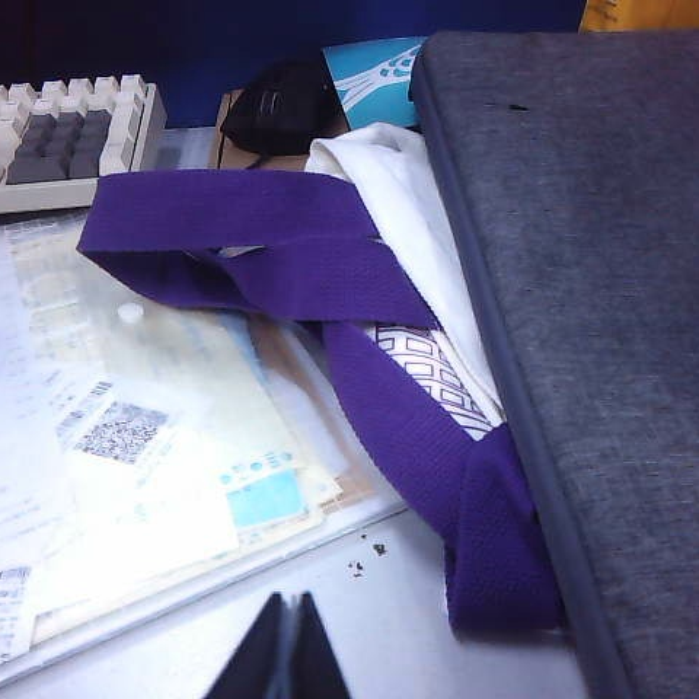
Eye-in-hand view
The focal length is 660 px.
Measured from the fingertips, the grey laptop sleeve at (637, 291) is 7.9 in away.
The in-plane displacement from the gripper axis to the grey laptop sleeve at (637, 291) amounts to 4.4 in right and 1.2 in down.
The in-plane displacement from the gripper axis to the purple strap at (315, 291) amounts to 0.4 in left and 1.4 in down.
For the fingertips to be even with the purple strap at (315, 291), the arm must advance 6.8 in.
